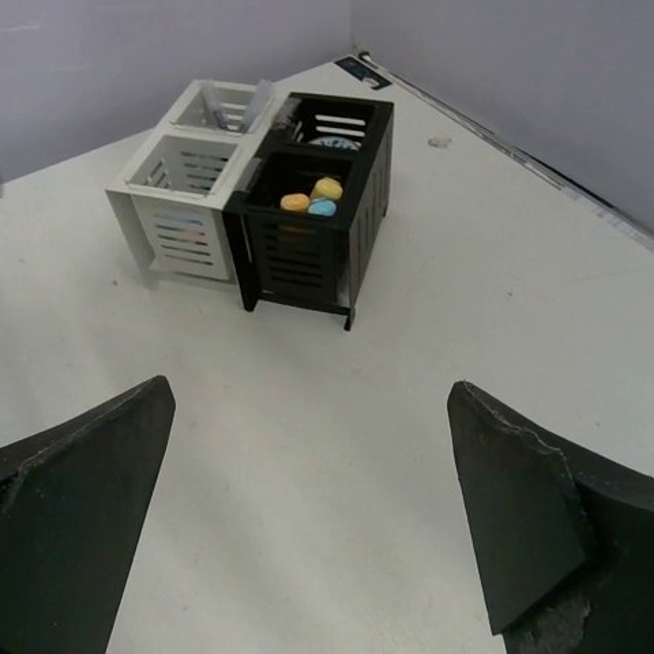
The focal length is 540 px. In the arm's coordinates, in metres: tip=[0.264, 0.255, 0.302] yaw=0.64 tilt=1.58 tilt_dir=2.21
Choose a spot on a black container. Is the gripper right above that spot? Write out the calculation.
Black container: at (296, 259)
Going straight down, the gripper lands at: (330, 620)
Error right in the image: about -0.029 m
Error up in the image: about 0.269 m
Image right, in the arm's axes = (cos(yaw), sin(yaw)) = (cos(0.64), sin(0.64)) = (0.802, 0.597)
Image up, in the arm's axes = (-sin(yaw), cos(yaw)) = (-0.597, 0.802)
Move = error right * image right + error up * image up = -0.029 * (0.802, 0.597) + 0.269 * (-0.597, 0.802) = (-0.184, 0.198) m
Goal = tip + move = (0.264, 0.255) + (-0.184, 0.198) = (0.080, 0.453) m
Length of the move = sqrt((-0.184)^2 + 0.198^2) = 0.270 m
Lined up (within 0.02 m)? 0.270 >= 0.02, so no
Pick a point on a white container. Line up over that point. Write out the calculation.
White container: at (169, 196)
Going straight down, the gripper lands at: (330, 620)
Error right in the image: about -0.133 m
Error up in the image: about 0.289 m
Image right, in the arm's axes = (cos(yaw), sin(yaw)) = (cos(0.64), sin(0.64)) = (0.802, 0.597)
Image up, in the arm's axes = (-sin(yaw), cos(yaw)) = (-0.597, 0.802)
Move = error right * image right + error up * image up = -0.133 * (0.802, 0.597) + 0.289 * (-0.597, 0.802) = (-0.279, 0.152) m
Goal = tip + move = (0.264, 0.255) + (-0.279, 0.152) = (-0.015, 0.407) m
Length of the move = sqrt((-0.279)^2 + 0.152^2) = 0.318 m
Lined up already (within 0.02 m)? 0.318 >= 0.02, so no
